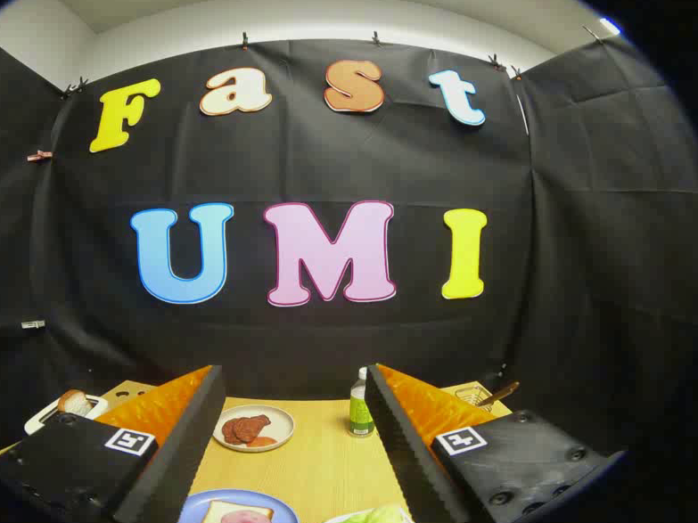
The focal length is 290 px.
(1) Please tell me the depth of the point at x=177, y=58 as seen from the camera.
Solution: About 69.6 centimetres
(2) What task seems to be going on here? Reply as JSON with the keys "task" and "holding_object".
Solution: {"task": "handling food items on a table with a gripper, exact step unclear", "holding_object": false}
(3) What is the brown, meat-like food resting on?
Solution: A pale round plate
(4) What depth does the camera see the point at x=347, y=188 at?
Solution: About 79.1 centimetres
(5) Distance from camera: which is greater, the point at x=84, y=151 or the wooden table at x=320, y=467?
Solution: The point at x=84, y=151
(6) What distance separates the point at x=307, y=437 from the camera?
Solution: About 55.6 centimetres
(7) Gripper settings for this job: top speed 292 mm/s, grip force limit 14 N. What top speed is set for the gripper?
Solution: 292 mm/s
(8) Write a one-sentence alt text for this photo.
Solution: A two-fingered gripper faces a table set with food, with colourful letters hung on a black cloth behind it.
